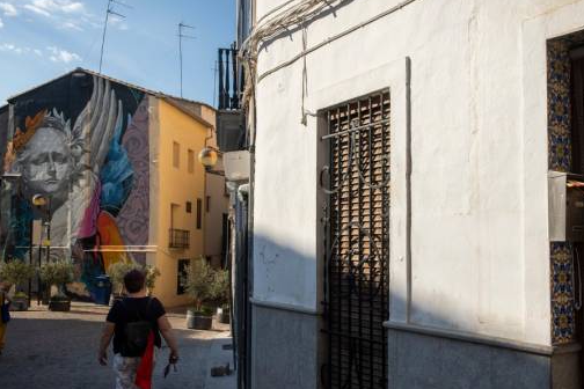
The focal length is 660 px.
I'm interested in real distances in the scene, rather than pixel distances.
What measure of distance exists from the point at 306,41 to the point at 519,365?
3571mm

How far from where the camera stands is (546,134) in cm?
359

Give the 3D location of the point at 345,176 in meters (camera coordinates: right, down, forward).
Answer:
(0.46, -0.15, 5.55)

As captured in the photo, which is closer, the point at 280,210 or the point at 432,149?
the point at 432,149

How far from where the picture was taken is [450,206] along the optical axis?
4281 millimetres

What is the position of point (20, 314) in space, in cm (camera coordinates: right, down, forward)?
(-850, 376, 2102)

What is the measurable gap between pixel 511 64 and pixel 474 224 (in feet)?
3.28

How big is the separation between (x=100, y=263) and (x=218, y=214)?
739 centimetres

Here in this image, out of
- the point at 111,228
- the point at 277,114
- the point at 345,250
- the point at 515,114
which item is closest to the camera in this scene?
the point at 515,114

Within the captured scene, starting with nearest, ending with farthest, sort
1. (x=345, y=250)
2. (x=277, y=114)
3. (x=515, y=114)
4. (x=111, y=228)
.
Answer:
(x=515, y=114) < (x=345, y=250) < (x=277, y=114) < (x=111, y=228)

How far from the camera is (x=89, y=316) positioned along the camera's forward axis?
21.1m

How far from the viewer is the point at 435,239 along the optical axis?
4.41 m

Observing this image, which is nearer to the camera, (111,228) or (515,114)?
(515,114)

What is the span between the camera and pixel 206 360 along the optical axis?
39.5ft

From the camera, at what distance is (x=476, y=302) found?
402cm

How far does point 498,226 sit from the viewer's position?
387 cm

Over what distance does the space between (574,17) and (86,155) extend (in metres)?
26.0

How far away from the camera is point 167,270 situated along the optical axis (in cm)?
2661

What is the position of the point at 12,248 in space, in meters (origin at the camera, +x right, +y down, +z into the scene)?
(-11.85, 2.28, 28.45)

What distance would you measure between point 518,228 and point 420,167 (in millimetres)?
1002

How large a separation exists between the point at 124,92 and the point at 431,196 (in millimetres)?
24616

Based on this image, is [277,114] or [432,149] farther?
[277,114]

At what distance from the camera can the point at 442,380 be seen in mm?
4191
